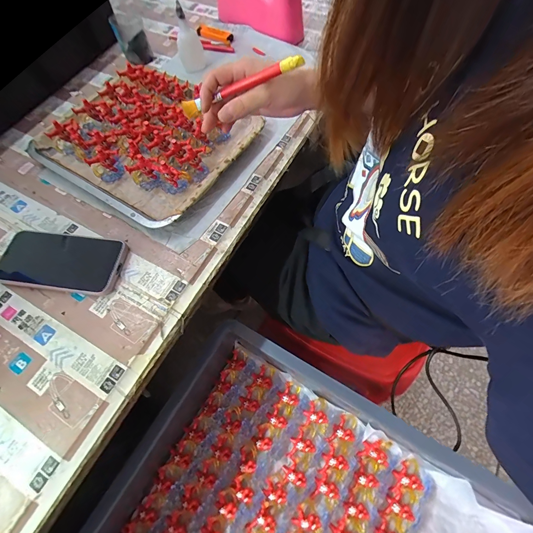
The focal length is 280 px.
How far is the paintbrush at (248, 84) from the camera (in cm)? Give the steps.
Opposite edges: (183, 112), (304, 61)
Actual span across the line of sight ≈ 13.7 cm
Apparent span = √((304 − 183)² + (112 − 61)²) = 131 px
Depth = focal length × actual span ÷ apparent span = 280 × 13.7 ÷ 131 = 29.3 cm
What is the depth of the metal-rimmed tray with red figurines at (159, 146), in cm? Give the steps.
Opposite edges: (27, 149), (263, 121)
Actual span across the line of sight ≈ 35.6 cm
Apparent span = √((263 − 27)² + (149 − 121)²) = 238 px
Depth = focal length × actual span ÷ apparent span = 280 × 35.6 ÷ 238 = 41.9 cm
